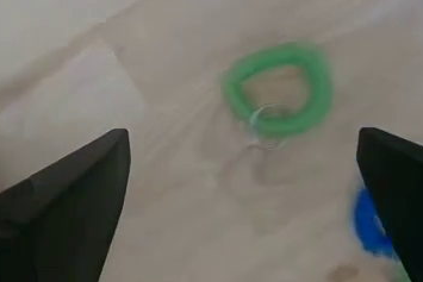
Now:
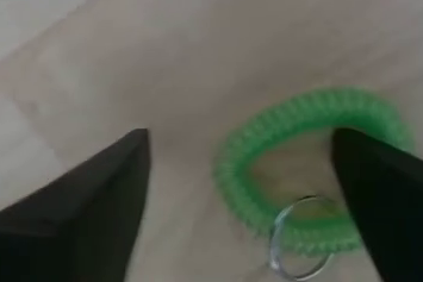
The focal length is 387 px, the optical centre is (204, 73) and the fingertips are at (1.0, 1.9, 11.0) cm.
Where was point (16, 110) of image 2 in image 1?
[110, 50]
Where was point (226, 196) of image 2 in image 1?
[228, 102]
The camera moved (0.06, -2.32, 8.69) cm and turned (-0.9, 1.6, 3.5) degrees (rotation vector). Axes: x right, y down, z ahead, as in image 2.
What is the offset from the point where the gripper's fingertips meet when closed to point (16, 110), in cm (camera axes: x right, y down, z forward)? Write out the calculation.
Match in image 1: (110, 50)
Lens distortion: small
Corrected for the turn = (110, 50) rotated by (0.9, -1.6, -3.5) degrees = (97, 50)
Disparity in x = 97 - 16 = 81 px
Pixels from centre = 97 - 204 = -107 px
Depth = (focal length * move right - pixels from centre * move ahead) / disparity = (387 * 0.06 - (-107) * 8.69) / 81 = (23.22 - (-929.83)) / 81 = 953.05 / 81 = 11.8 cm
Right of the camera = (x - centre x) * depth / focal length = (16 - 204) * 11.8 / 387 = -5.7 cm
Down from the camera = (y - centre y) * depth / focal length = (110 - 73) * 11.8 / 387 = 1.1 cm
From the fingertips = (right, down, depth) - fingertips = (-5.7, 1.1, 11.8) - (1.0, 1.9, 11.0) = (-6.7, -0.8, 0.8) cm
Between the fingers? no
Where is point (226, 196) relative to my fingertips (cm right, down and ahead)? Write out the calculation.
Match in image 1: (228, 102)
Lens distortion: small
Corrected for the turn = (228, 102) rotated by (0.9, -1.6, -3.5) degrees = (219, 95)
Disparity in y = 95 - 196 = -101 px
Pixels from centre = 95 - 73 = 22 px
Depth = (focal length * move down - pixels from centre * move ahead) / disparity = (387 * (-2.32) - 22 * 8.69) / (-101) = (-897.84 - 191.18) / (-101) = -1089.02 / (-101) = 10.8 cm
Right of the camera = (x - centre x) * depth / focal length = (226 - 204) * 10.8 / 387 = 0.6 cm
Down from the camera = (y - centre y) * depth / focal length = (196 - 73) * 10.8 / 387 = 3.4 cm
From the fingertips = (right, down, depth) - fingertips = (0.6, 3.4, 10.8) - (1.0, 1.9, 11.0) = (-0.4, 1.5, -0.2) cm
Between the fingers? maybe
